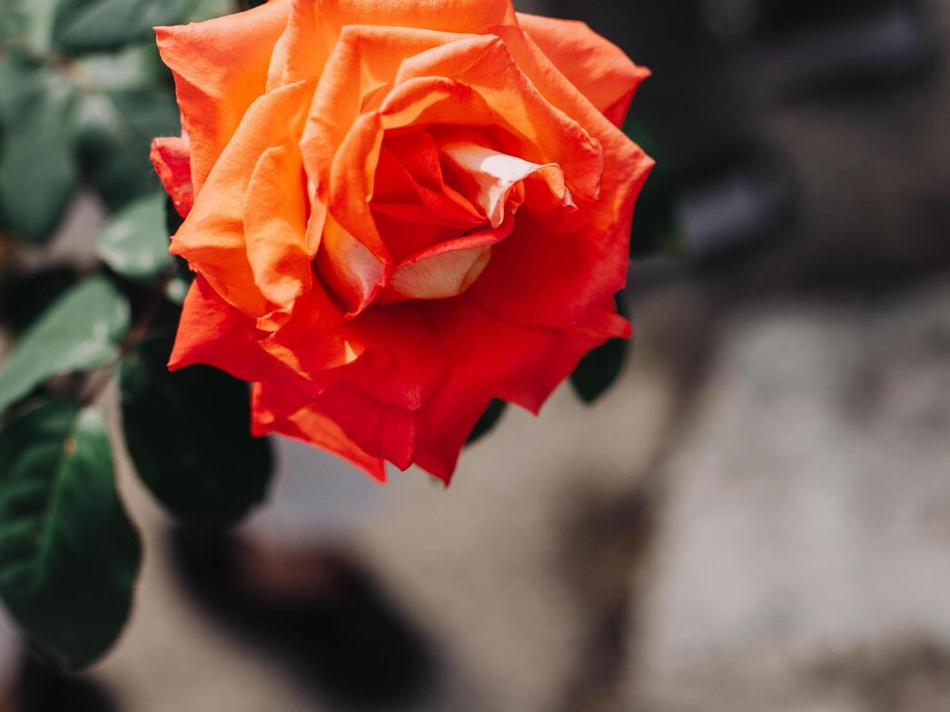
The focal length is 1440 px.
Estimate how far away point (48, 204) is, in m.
0.347
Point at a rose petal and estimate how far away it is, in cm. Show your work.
Location: (229, 197)
Edge pixels: (212, 285), (277, 91)
Span in pixels = √((277 - 212)² + (285 - 91)²) = 205 px
Real span ≈ 3.4 cm
Depth = focal length · real span / span in pixels = 1440 · 3.4 / 205 = 23.9 cm
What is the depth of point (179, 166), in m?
0.248
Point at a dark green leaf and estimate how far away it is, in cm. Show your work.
Location: (56, 530)
Edge pixels: (38, 405), (81, 667)
Span in pixels = √((81 - 38)² + (667 - 405)²) = 266 px
Real span ≈ 5.6 cm
Depth = focal length · real span / span in pixels = 1440 · 5.6 / 266 = 30.3 cm
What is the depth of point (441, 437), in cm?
25.2
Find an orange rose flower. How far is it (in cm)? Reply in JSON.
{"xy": [397, 193], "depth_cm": 24.0}
